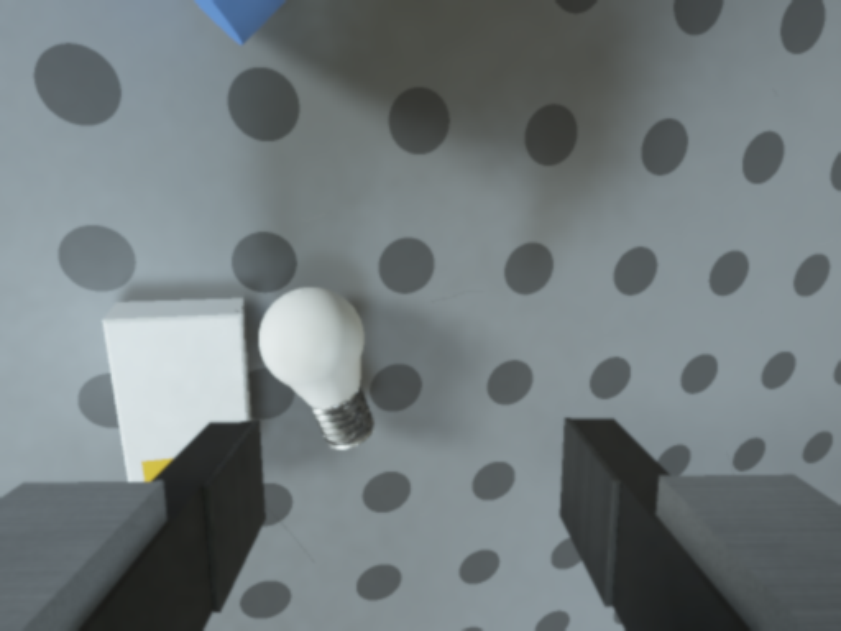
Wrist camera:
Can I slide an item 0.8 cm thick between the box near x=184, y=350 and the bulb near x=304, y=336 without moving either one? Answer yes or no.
No.
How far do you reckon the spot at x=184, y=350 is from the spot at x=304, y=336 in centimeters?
3.5
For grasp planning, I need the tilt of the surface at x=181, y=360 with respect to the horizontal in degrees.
0
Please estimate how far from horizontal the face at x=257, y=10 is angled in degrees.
77
